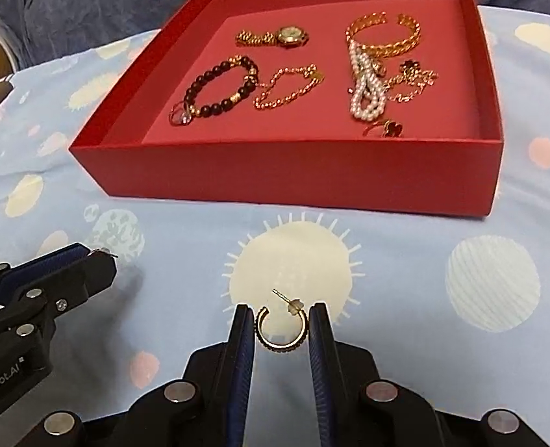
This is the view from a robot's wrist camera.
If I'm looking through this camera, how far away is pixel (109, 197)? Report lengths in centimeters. ~26.2 cm
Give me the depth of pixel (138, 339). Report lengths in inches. ~7.6 in
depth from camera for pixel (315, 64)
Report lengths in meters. ~0.281 m
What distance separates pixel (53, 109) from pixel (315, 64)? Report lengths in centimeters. ~28.9 cm
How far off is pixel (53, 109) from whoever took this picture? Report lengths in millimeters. ~378 mm
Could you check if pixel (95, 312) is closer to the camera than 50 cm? yes
